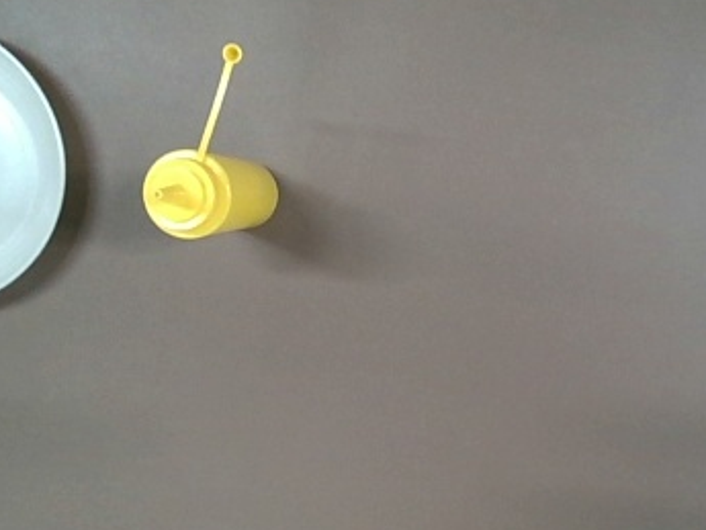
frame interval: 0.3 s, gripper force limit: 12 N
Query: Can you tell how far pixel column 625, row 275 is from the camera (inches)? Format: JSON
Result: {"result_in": 22}
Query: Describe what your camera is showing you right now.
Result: I see a yellow squeeze bottle with a pointed nozzle and a thin strap sticking out from its lid, on a plain greyish-brown surface. Part of a pale, round dish shows at the left edge. The rest of the surface is empty apart from soft shadows.
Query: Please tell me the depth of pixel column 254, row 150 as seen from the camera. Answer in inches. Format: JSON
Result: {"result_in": 22}
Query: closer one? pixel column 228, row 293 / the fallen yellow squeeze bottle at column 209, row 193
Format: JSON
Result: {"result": "fallen yellow squeeze bottle at column 209, row 193"}
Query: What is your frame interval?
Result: 0.3 s
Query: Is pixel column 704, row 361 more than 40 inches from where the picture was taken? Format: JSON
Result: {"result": false}
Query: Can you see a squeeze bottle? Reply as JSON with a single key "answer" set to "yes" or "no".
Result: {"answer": "yes"}
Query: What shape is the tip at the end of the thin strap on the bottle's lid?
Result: A small round ring
